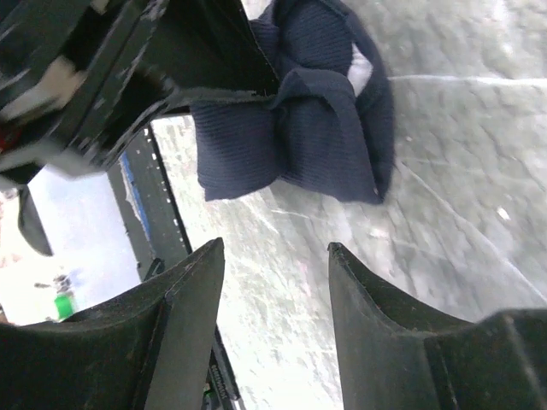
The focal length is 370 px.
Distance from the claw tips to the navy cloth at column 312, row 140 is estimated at 7 cm.
